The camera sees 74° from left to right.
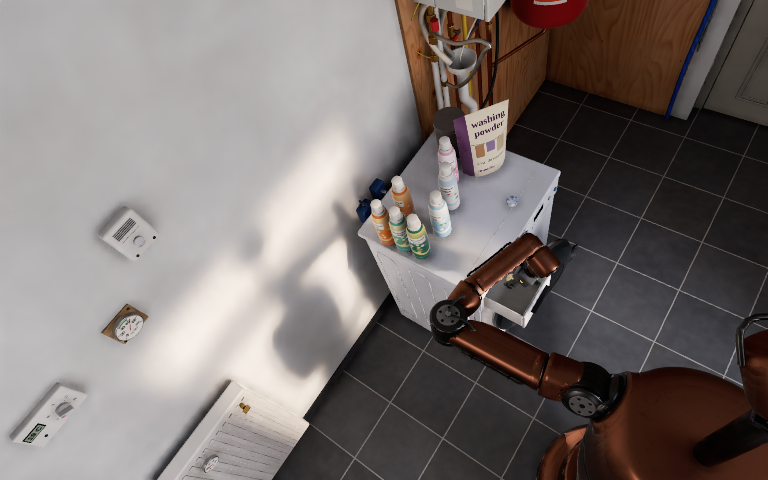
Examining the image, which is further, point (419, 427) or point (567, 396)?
point (419, 427)

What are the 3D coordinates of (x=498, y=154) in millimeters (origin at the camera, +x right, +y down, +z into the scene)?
(428, -320, 1908)

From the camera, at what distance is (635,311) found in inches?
96.78

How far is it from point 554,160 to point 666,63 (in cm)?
73.7

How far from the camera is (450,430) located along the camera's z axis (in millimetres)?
2366

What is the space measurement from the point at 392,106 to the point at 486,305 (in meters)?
0.818

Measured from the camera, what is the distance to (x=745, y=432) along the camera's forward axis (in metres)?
0.846

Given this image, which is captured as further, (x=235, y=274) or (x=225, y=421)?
(x=225, y=421)

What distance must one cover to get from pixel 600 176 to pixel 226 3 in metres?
2.317

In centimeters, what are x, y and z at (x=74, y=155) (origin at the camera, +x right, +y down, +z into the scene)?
(-61.8, -16.9, 101.8)

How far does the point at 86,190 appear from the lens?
1.070m

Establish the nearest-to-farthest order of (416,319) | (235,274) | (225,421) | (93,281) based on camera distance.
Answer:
(93,281) < (235,274) < (225,421) < (416,319)

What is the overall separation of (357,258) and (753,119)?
2.341 metres

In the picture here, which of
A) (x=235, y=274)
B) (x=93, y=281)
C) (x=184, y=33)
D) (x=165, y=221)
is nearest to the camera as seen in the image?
(x=184, y=33)

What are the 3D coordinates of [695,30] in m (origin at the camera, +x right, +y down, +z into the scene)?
(1.501, -1.010, 2.458)

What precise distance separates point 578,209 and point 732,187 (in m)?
0.776

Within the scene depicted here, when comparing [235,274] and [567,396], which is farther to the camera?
[235,274]

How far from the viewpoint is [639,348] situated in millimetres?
2373

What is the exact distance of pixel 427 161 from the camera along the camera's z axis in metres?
2.066

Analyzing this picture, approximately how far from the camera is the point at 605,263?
260.3 centimetres

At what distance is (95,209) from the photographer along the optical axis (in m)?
1.105

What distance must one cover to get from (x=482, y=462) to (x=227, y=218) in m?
1.603

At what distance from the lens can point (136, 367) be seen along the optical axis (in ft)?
4.621
